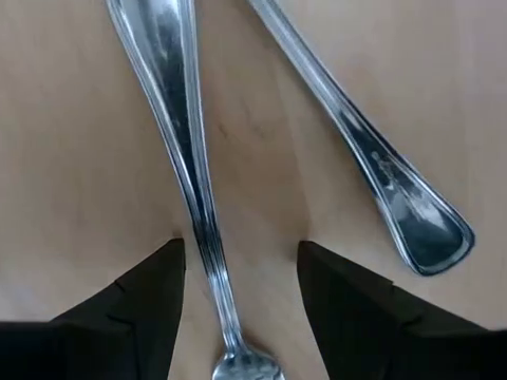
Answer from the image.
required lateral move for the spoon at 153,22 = left
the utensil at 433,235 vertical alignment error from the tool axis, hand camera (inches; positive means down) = -0.2
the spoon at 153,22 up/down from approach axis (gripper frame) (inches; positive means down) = -2.6
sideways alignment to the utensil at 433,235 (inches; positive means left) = -2.4
